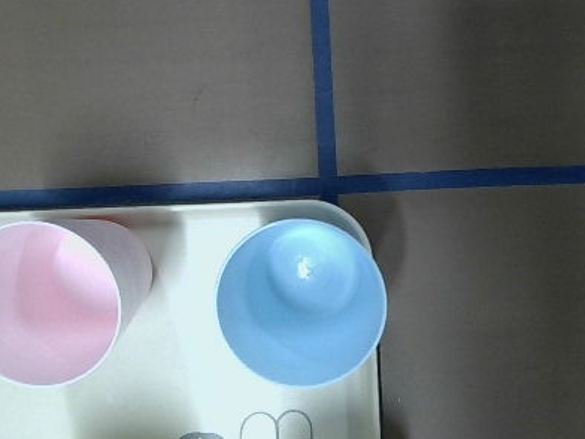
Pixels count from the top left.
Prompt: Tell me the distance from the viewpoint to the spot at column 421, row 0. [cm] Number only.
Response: 36.6

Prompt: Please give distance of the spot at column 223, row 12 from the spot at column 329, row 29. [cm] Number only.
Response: 5.8

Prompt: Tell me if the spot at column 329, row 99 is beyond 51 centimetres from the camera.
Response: No

